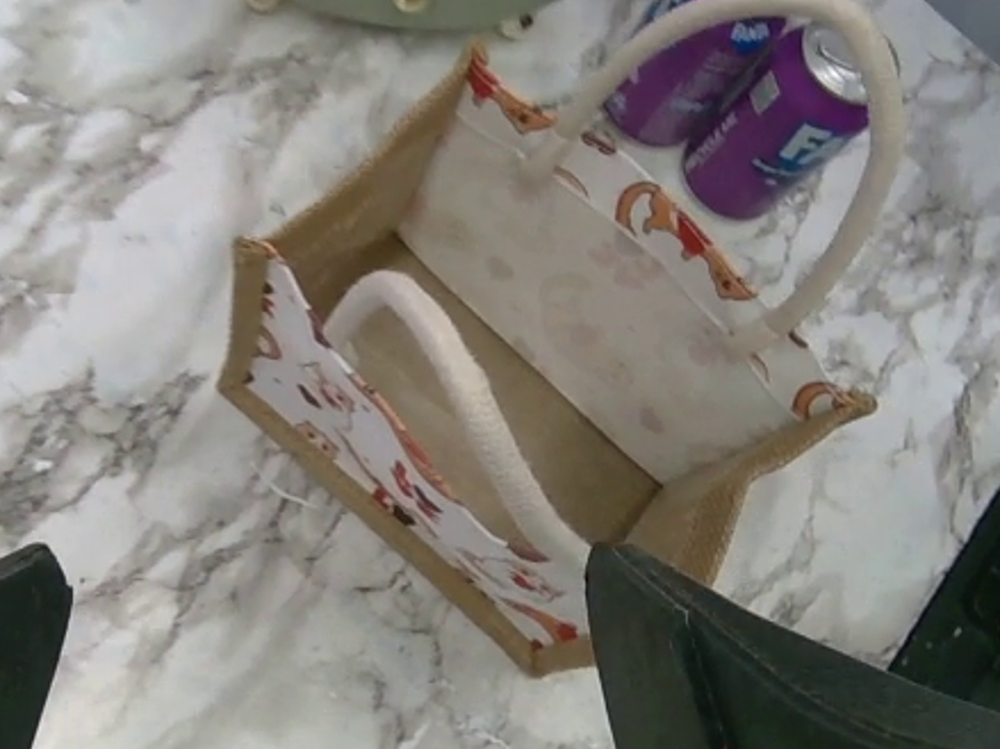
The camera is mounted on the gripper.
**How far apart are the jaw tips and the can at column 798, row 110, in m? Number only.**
0.415

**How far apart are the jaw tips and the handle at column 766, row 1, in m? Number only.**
0.229

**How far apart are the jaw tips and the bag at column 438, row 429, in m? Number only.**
0.325

